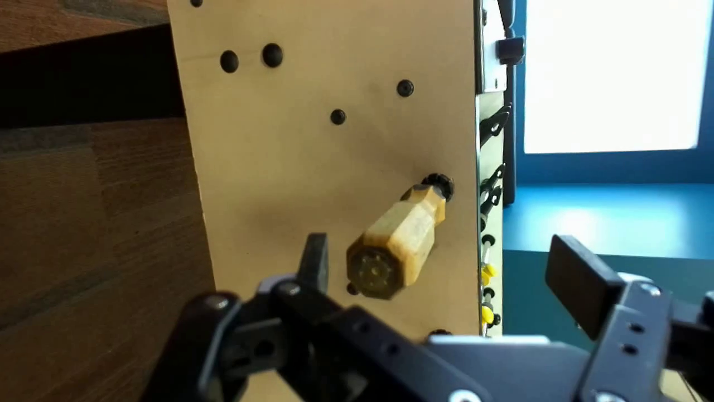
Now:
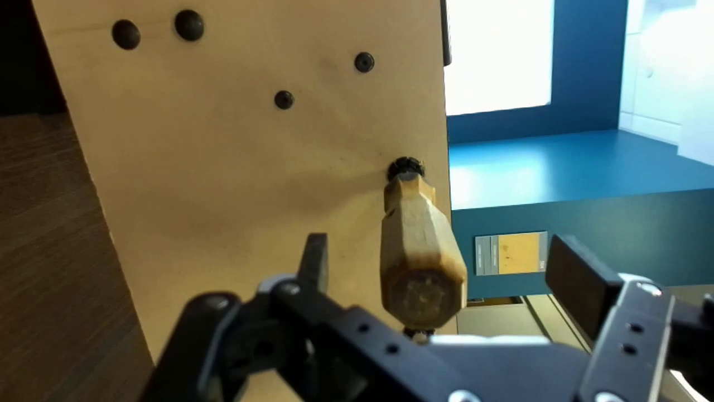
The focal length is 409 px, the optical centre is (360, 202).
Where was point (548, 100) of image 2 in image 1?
[692, 144]
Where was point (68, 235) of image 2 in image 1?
[192, 224]
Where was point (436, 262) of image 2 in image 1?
[384, 243]
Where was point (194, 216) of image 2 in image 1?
[262, 208]
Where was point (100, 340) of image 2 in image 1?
hidden
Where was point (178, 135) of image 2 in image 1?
[257, 141]
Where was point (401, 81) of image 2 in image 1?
[436, 106]
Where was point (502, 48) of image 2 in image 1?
[639, 84]
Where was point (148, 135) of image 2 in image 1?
[236, 139]
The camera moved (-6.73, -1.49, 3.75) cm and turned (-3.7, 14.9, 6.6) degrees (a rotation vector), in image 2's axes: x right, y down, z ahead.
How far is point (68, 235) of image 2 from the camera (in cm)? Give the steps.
In image 1: (192, 224)
Lens distortion: small
Corrected for the turn = (192, 224) rotated by (3.7, -14.9, -6.6) degrees = (53, 228)
Shift in x = 53 - 68 = -15 px
Pixels from centre = 53 - 360 = -307 px
Depth = (focal length · move right - pixels from centre · move ahead) / shift = (409 · (-6.73) - (-307) · 3.75) / (-15) = (-2752.57 - (-1151.25)) / (-15) = -1601.32 / (-15) = 106.8 cm
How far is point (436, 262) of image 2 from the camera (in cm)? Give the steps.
In image 1: (384, 243)
Lens distortion: small
Corrected for the turn = (384, 243) rotated by (3.7, -14.9, -6.6) degrees = (280, 220)
Shift in x = 280 - 436 = -156 px
Pixels from centre = 280 - 360 = -80 px
Depth = (focal length · move right - pixels from centre · move ahead) / shift = (409 · (-6.73) - (-80) · 3.75) / (-156) = (-2752.57 - (-300)) / (-156) = -2452.57 / (-156) = 15.7 cm
